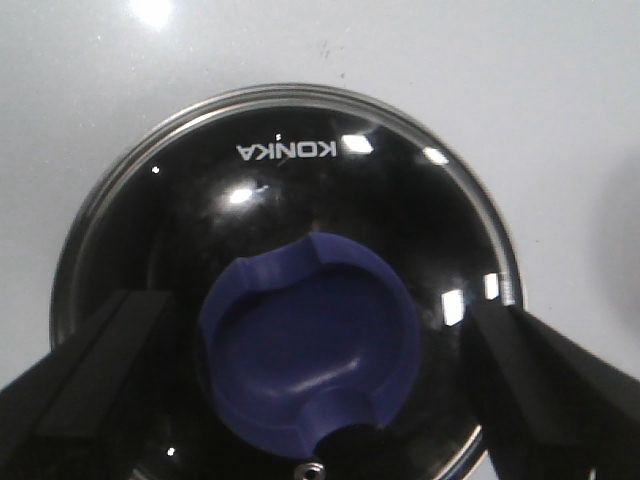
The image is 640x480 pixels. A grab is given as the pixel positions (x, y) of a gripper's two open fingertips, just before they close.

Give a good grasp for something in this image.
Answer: [[192, 404], [408, 262]]

